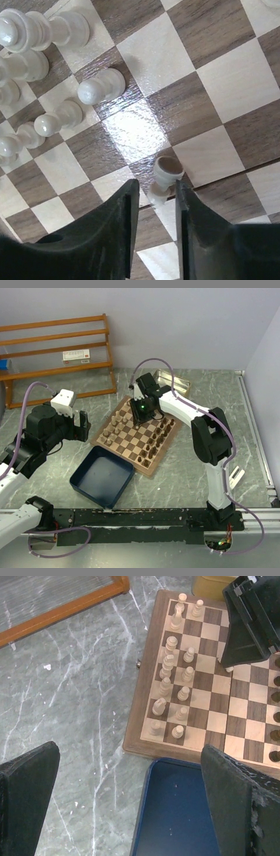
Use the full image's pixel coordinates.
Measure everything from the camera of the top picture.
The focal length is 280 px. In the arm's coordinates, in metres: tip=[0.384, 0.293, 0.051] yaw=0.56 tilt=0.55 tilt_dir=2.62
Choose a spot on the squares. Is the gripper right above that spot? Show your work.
Squares: at (252, 79)
Going straight down, the gripper lands at: (162, 178)
Error right in the image ≈ 0.042 m
Error up in the image ≈ 0.054 m
Image right, in the arm's axes = (cos(yaw), sin(yaw)) = (cos(0.56), sin(0.56)) = (0.847, 0.531)
Image up, in the arm's axes = (-sin(yaw), cos(yaw)) = (-0.531, 0.847)
Move = error right × image right + error up × image up = 0.042 × (0.847, 0.531) + 0.054 × (-0.531, 0.847) = (0.007, 0.068) m
New position = tip + move = (0.384, 0.293) + (0.007, 0.068) = (0.391, 0.361) m
Distance to move = √(0.007² + 0.068²) = 0.068 m
Lined up (within 0.02 m)? 0.068 ≥ 0.02, so no
